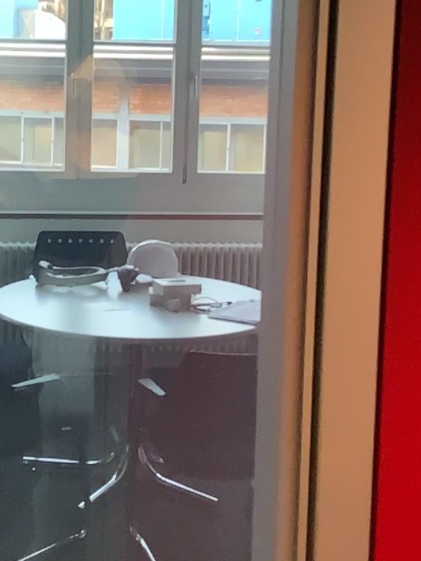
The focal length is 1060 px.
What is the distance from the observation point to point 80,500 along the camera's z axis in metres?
4.08

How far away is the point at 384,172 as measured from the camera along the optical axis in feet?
2.96

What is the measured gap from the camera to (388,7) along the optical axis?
0.87 m

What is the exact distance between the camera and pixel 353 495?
0.95 metres

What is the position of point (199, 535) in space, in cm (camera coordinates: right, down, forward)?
(-4, 88, 381)

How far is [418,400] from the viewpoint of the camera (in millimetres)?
949

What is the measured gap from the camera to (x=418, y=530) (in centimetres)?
97

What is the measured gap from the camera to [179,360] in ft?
10.8

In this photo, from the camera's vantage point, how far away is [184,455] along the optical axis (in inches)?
142

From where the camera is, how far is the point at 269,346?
940mm
